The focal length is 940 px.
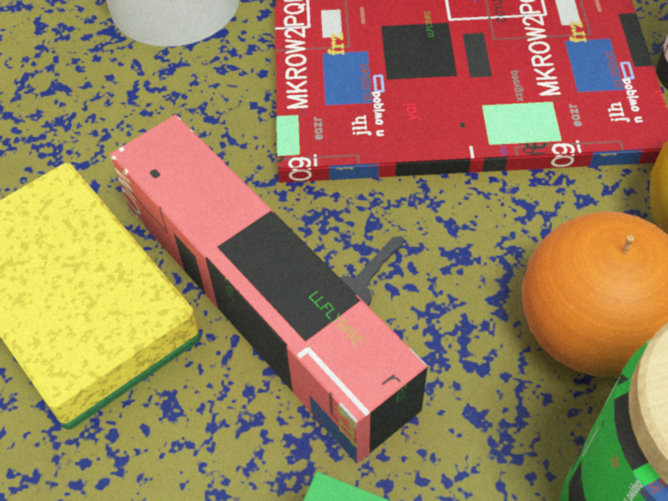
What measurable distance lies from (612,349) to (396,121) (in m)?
0.172

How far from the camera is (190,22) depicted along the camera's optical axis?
51.9 cm

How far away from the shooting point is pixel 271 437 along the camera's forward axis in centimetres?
40.1

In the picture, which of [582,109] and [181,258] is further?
[582,109]

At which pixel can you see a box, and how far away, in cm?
(273, 288), 38.9 cm

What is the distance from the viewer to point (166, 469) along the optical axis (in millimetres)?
394

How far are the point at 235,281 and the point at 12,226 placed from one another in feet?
0.383

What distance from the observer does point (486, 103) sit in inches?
19.20

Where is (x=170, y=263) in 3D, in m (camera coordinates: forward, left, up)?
(0.450, 0.078, -0.006)

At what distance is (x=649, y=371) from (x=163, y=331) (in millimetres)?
206

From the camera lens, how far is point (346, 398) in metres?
0.361

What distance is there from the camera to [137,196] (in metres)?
0.436

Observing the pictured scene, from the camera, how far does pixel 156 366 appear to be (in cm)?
41.5

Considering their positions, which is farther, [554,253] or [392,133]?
[392,133]

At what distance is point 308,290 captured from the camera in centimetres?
38.8

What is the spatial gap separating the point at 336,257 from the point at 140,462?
0.429ft

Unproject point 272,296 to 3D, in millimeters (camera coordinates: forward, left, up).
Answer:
(387, 25, -19)

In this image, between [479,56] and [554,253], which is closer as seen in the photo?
[554,253]

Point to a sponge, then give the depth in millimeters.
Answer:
(83, 298), 409 millimeters
